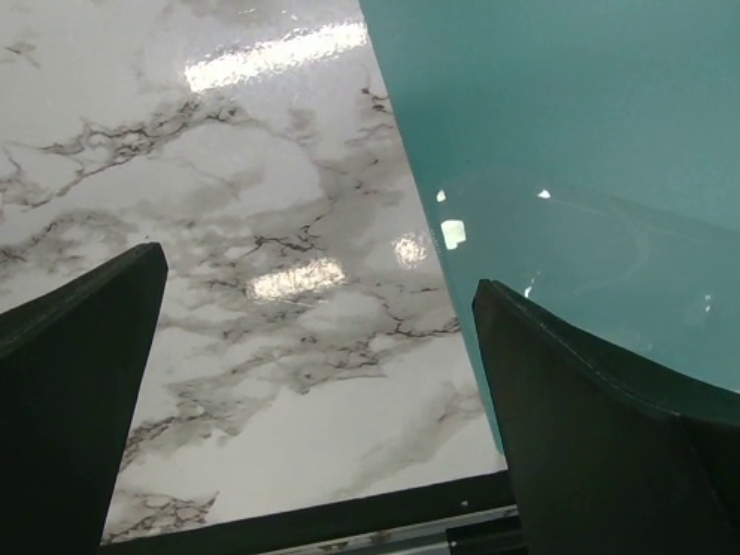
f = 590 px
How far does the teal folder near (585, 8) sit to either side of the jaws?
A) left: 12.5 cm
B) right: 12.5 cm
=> B) right: 12.5 cm
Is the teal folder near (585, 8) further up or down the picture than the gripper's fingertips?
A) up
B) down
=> A) up
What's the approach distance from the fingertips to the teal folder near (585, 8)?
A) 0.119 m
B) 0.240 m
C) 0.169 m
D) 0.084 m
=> C) 0.169 m
